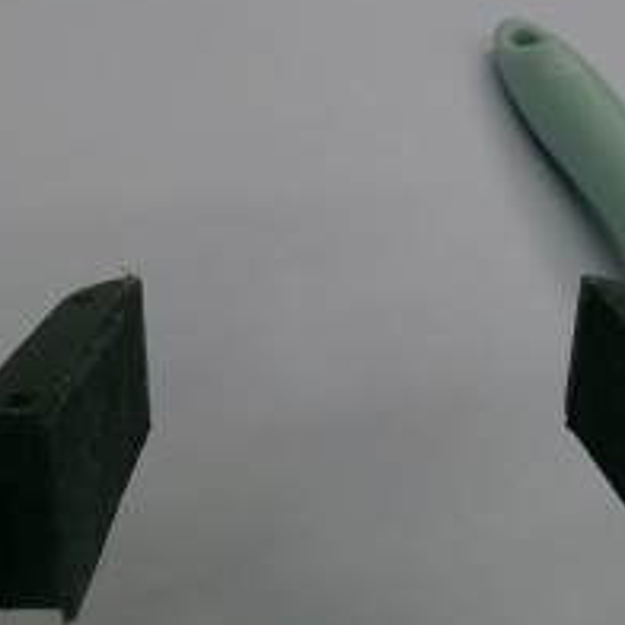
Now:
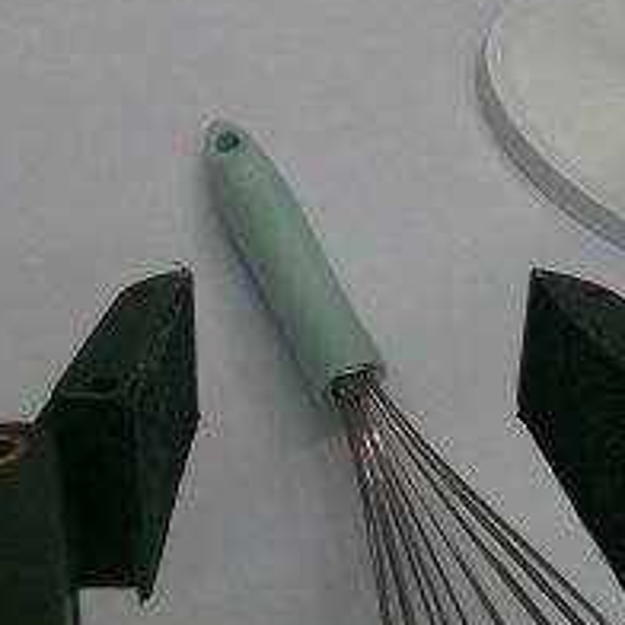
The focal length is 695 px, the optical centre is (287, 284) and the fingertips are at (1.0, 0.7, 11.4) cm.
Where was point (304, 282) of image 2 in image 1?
out of view
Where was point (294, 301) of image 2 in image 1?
out of view
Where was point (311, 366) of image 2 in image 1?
out of view
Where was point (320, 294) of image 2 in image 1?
out of view
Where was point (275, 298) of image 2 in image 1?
[603, 189]
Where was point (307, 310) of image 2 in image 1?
out of view
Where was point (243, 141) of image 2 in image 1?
[544, 39]
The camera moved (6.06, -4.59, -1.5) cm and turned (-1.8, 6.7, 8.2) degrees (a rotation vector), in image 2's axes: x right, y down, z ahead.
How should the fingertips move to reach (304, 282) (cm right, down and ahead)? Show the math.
Match in image 1: out of view, so can't triangulate
Depth: about 20.3 cm
Right of the camera = (x - centre x) * depth / focal length = (304 - 287) * 20.3 / 695 = 0.5 cm
Down from the camera = (y - centre y) * depth / focal length = (282 - 284) * 20.3 / 695 = -0.1 cm
From the fingertips = (right, down, depth) - fingertips = (0.5, -0.1, 20.3) - (1.0, 0.7, 11.4) = (-0.5, -0.8, 8.9) cm
Between the fingers? no
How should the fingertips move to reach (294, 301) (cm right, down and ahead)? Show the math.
Match in image 1: out of view, so can't triangulate
Depth: about 20.2 cm
Right of the camera = (x - centre x) * depth / focal length = (294 - 287) * 20.2 / 695 = 0.2 cm
Down from the camera = (y - centre y) * depth / focal length = (301 - 284) * 20.2 / 695 = 0.5 cm
From the fingertips = (right, down, depth) - fingertips = (0.2, 0.5, 20.2) - (1.0, 0.7, 11.4) = (-0.8, -0.2, 8.8) cm
Between the fingers? no
